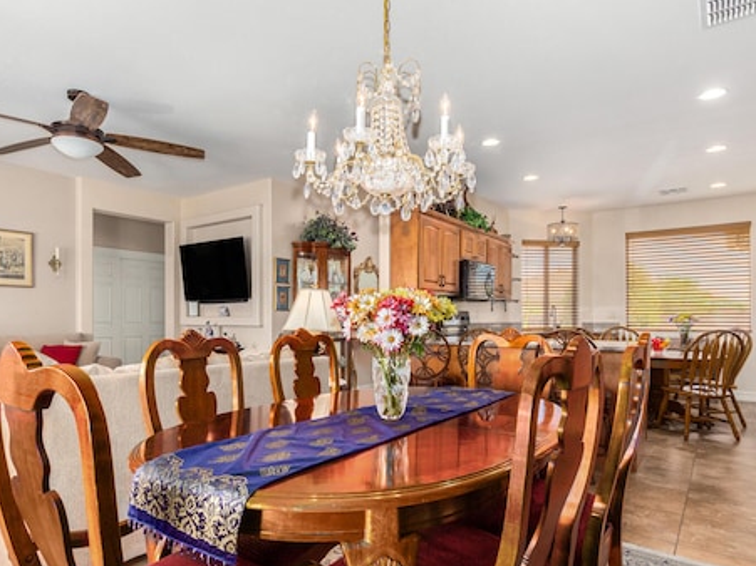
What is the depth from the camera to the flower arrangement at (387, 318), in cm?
161.2
